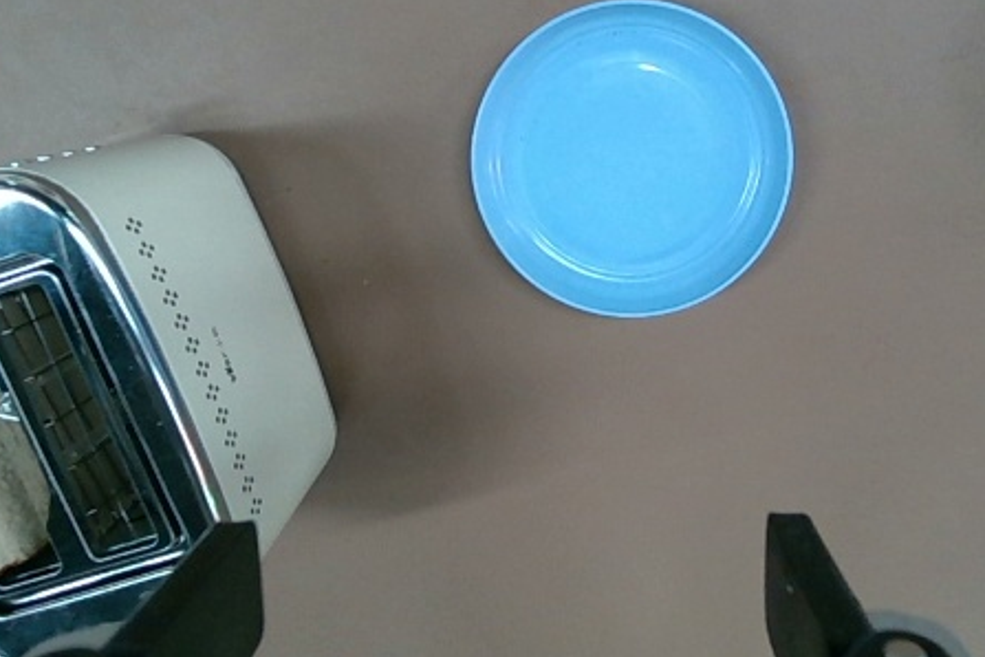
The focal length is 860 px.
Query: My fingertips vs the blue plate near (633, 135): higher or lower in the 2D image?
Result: lower
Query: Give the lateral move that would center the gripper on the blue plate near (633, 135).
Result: 5cm right
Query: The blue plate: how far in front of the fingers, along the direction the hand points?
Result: 38cm
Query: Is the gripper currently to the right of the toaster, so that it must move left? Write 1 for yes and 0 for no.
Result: 1
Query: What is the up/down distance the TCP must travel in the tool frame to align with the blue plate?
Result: 8cm up
